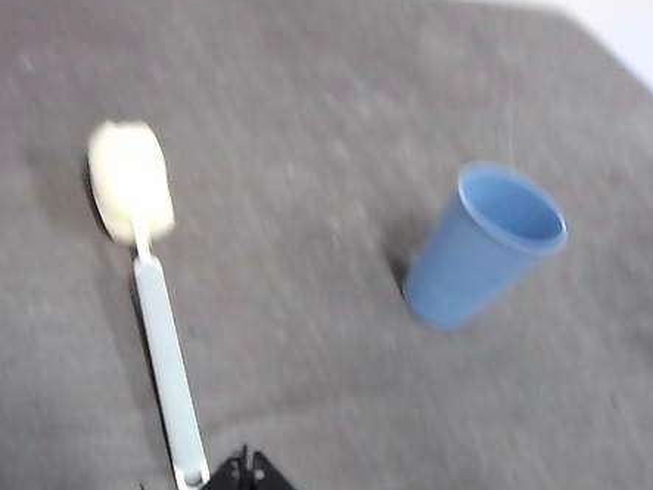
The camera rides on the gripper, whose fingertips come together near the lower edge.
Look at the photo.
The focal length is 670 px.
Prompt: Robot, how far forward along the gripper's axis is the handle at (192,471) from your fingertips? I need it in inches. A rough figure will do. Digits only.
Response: 8

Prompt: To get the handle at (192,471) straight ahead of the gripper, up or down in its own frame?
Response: down

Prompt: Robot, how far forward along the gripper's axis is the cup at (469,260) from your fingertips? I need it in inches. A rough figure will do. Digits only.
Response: 13

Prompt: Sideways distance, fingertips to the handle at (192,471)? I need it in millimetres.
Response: left: 31

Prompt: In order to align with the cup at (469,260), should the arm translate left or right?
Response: right

